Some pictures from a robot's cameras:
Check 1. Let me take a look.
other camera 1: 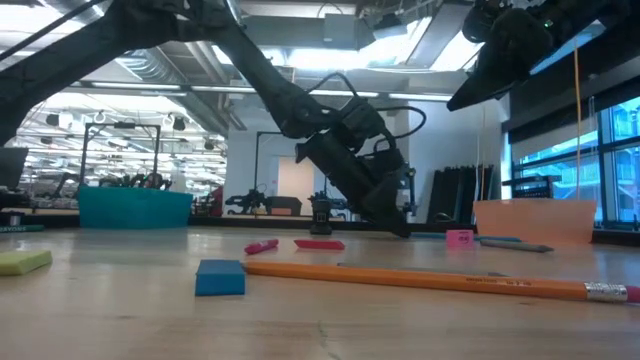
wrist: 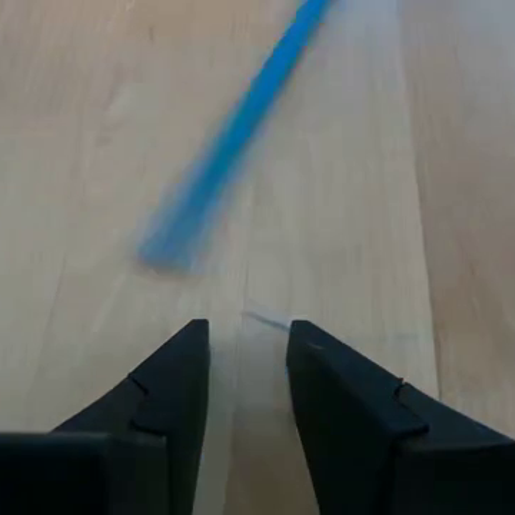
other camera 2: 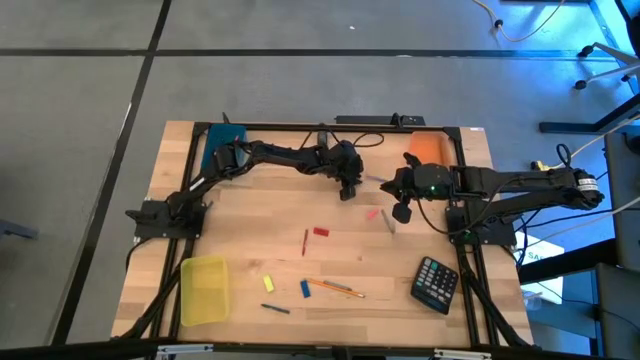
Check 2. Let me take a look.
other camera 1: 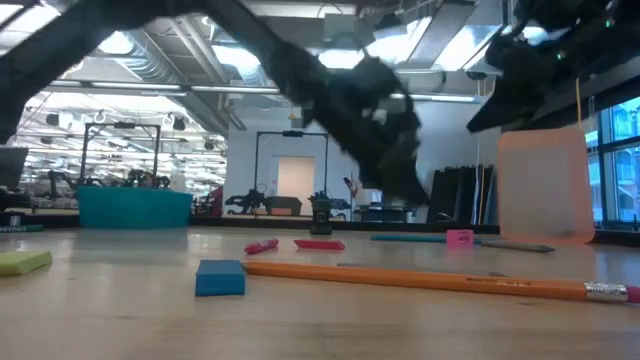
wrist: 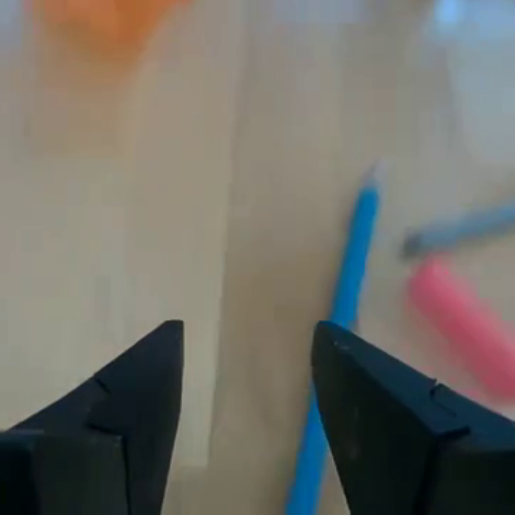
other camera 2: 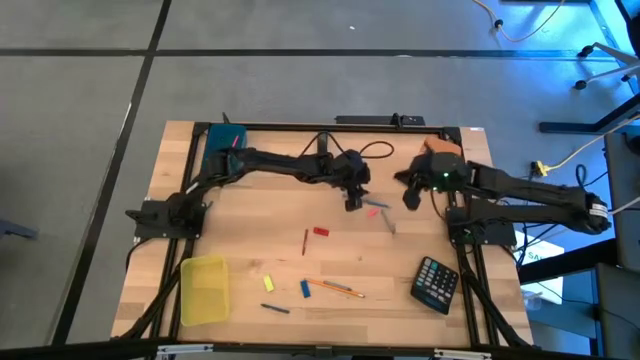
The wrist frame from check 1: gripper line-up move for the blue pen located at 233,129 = left 0.3 cm, up 4.6 cm
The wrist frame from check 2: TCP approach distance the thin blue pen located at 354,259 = 5.8 cm
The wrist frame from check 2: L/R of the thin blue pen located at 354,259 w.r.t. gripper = right
